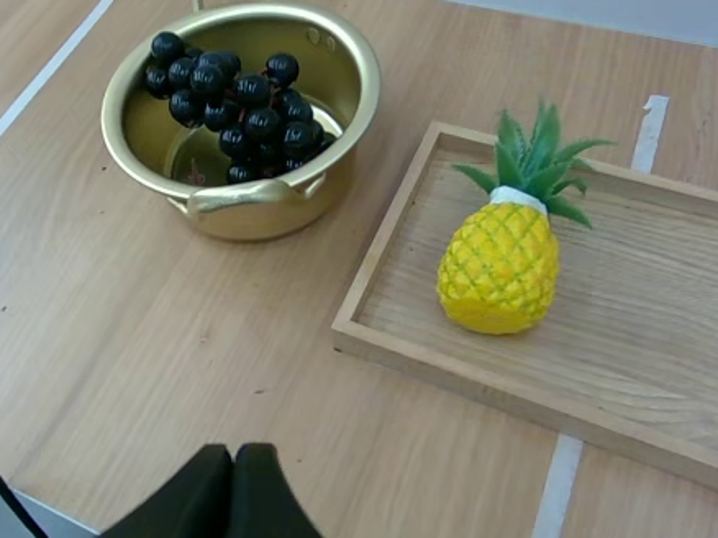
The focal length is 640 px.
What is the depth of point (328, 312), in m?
0.38
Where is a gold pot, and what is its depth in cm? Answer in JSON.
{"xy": [166, 156], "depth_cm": 43.8}
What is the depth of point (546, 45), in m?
0.46
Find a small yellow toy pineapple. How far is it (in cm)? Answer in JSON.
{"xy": [497, 271], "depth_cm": 30.1}
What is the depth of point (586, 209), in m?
0.38
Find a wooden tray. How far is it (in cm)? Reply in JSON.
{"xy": [676, 356], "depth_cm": 32.8}
